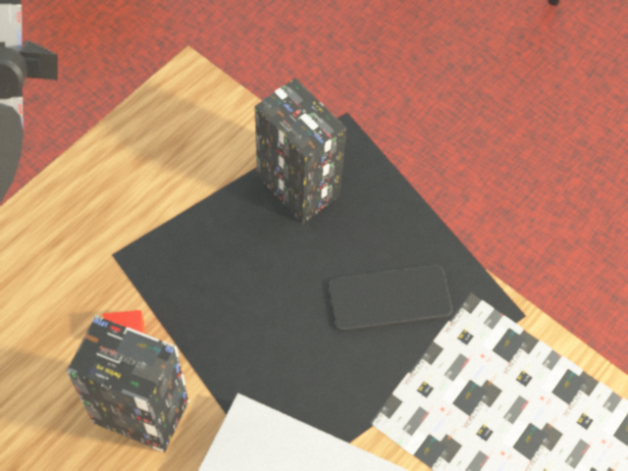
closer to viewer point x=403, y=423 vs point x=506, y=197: Point x=403, y=423.
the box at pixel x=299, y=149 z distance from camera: 4.0 ft.
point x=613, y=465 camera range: 4.0 ft.
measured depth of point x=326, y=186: 4.3 ft.
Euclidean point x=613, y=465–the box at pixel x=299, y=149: 1.7 ft.
